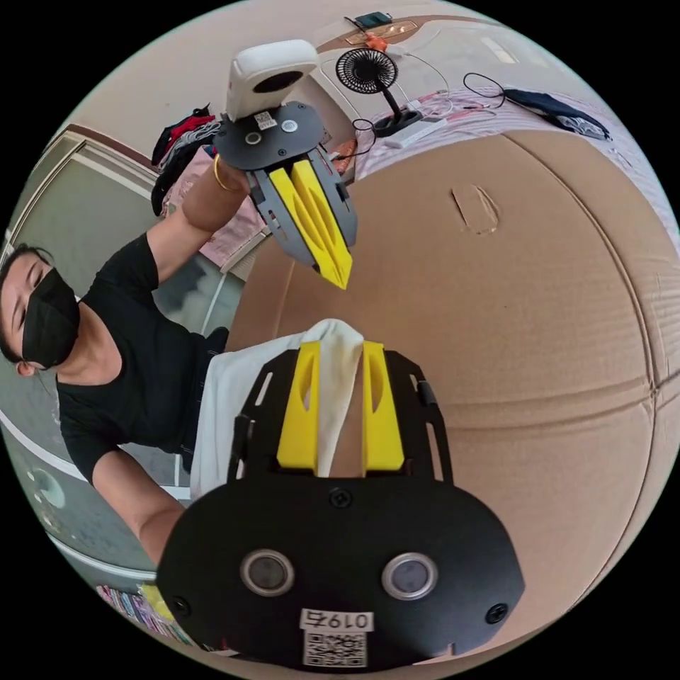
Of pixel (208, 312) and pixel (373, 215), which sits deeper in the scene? pixel (208, 312)
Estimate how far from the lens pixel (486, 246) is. 241 millimetres
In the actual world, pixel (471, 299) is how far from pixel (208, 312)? 2270 millimetres
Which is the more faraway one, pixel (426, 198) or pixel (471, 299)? pixel (426, 198)
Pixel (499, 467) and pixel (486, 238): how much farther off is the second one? 89 millimetres
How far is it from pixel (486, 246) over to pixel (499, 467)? 309 millimetres
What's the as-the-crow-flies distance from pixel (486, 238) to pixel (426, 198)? 193 millimetres
